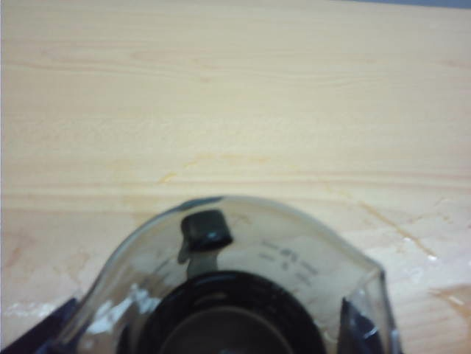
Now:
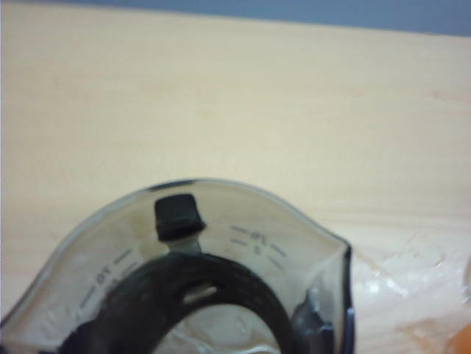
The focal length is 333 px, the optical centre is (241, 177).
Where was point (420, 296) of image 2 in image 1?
[454, 260]
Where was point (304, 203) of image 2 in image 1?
[317, 166]
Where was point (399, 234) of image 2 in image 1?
[424, 197]
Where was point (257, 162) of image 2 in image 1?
[263, 127]
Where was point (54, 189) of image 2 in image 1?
[38, 153]
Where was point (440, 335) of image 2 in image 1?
out of view
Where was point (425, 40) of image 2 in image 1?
[430, 16]
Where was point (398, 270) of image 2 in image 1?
[427, 233]
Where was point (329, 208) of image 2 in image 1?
[345, 171]
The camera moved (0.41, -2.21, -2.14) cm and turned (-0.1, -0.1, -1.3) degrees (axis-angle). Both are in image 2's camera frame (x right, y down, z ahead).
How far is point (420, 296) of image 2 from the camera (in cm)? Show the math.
Match in image 1: (454, 260)
Lens distortion: small
Corrected for the turn = (454, 260) rotated by (0.1, 0.1, 1.3) degrees = (453, 264)
Parallax in x = 453 − 420 = 33 px
Pixels from centre = 453 − 241 = 212 px
Depth = (focal length × move right − pixels from centre × move ahead) ÷ parallax = (333 × 0.41 − 212 × (-2.14)) ÷ 33 = (136.53 − (-453.68)) ÷ 33 = 590.21 ÷ 33 = 17.9 cm
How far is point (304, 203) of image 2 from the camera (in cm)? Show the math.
Match in image 1: (317, 166)
Lens distortion: small
Corrected for the turn = (317, 166) rotated by (0.1, 0.1, 1.3) degrees = (318, 167)
Parallax in y = 167 − 203 = -36 px
Pixels from centre = 167 − 177 = -10 px
Depth = (focal length × move down − pixels from centre × move ahead) ÷ parallax = (333 × (-2.21) − (-10) × (-2.14)) ÷ (-36) = (-735.93 − 21.4) ÷ (-36) = -757.33 ÷ (-36) = 21.0 cm
